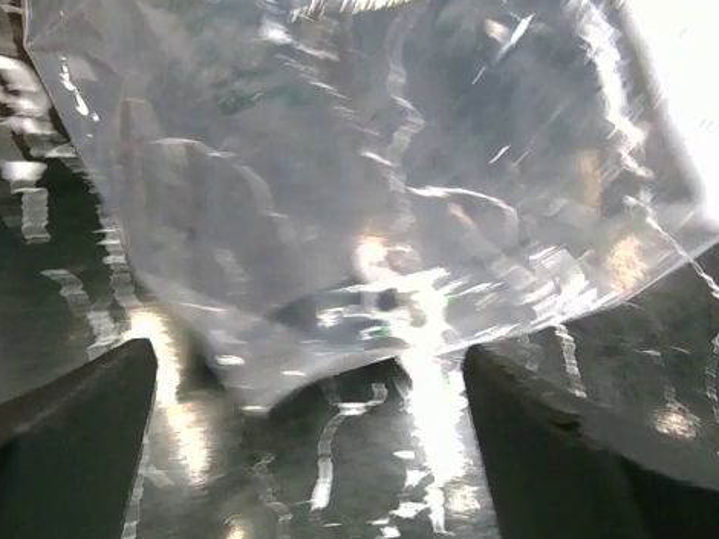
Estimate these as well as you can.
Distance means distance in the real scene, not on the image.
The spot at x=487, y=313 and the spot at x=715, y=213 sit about 9.0 cm from each other.
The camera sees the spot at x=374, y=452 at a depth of 21.4 cm.
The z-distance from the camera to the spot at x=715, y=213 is 22.3 cm.
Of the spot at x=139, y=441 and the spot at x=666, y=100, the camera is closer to the spot at x=139, y=441.
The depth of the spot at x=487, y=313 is 21.6 cm.
